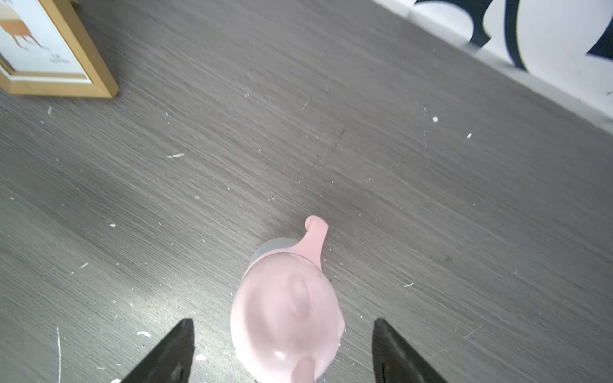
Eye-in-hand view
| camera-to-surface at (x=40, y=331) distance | 25.4 cm |
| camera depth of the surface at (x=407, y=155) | 32.5 cm |
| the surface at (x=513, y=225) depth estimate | 32.2 cm |
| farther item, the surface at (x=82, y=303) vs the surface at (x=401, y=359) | the surface at (x=82, y=303) |
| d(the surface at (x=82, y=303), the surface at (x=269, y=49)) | 40.0 cm |
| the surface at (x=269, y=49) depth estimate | 33.2 cm |
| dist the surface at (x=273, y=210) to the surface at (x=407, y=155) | 19.3 cm |
